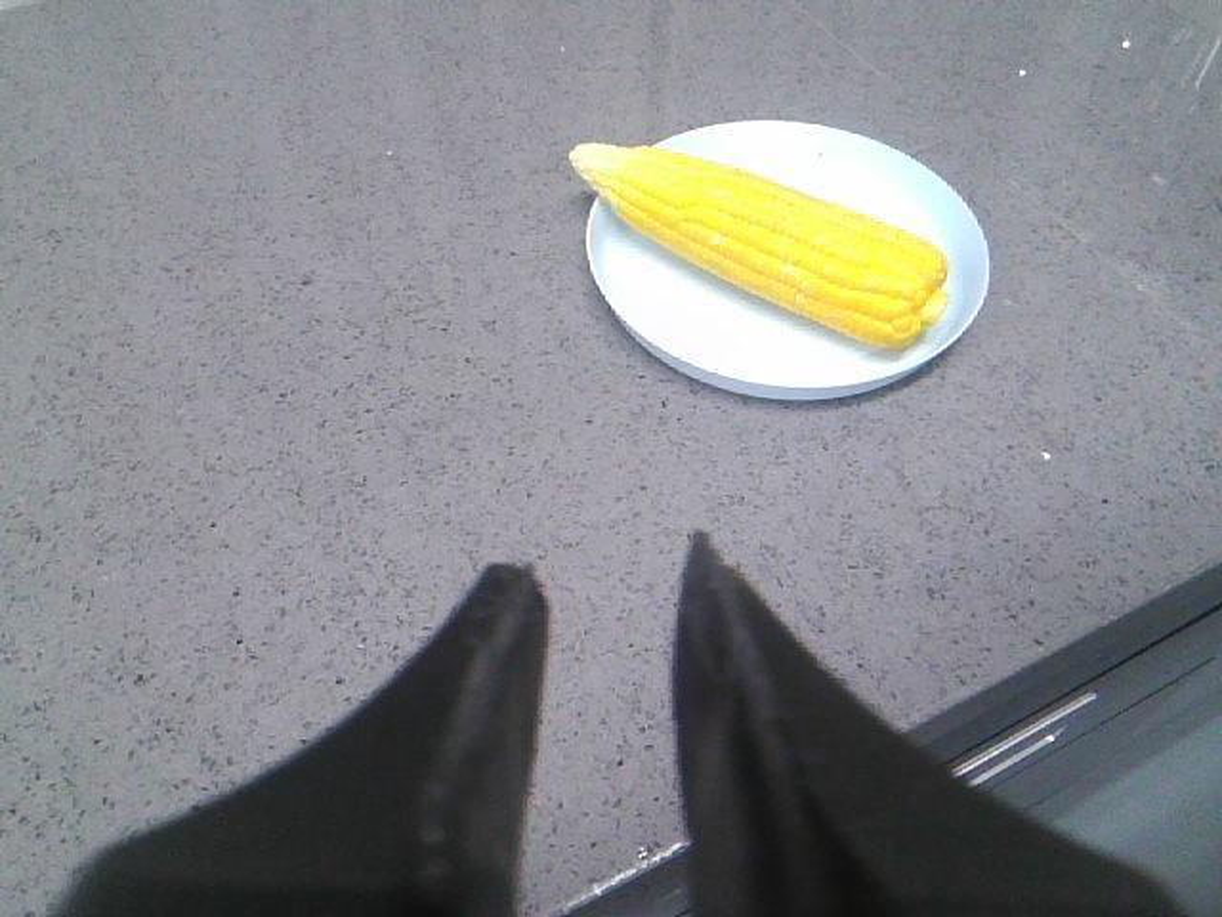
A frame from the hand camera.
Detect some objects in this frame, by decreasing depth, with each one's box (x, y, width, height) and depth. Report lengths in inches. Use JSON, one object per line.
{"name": "white plate", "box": [586, 120, 403, 279], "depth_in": 16.3}
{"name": "yellow corn cob", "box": [569, 143, 378, 205], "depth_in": 15.1}

